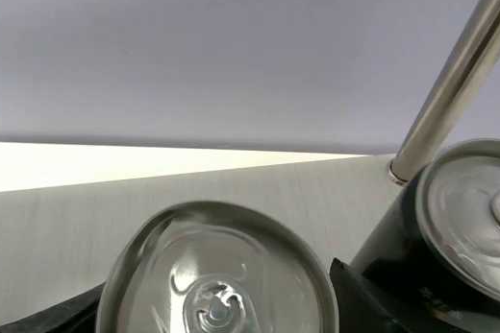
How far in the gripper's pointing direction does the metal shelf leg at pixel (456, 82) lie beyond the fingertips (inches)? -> around 4.8 in
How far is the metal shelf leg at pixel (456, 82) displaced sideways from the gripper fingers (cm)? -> right: 12.1 cm
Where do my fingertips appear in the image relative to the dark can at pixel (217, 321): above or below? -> above
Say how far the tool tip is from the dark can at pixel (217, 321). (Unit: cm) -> around 6.1 cm
